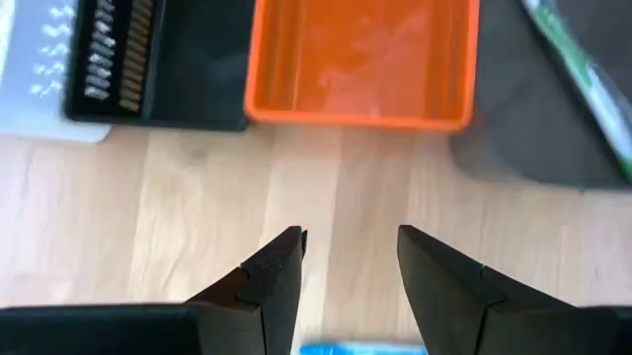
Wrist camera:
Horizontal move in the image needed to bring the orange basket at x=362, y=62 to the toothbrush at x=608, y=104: right.
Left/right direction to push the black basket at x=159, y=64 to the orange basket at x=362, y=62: right.
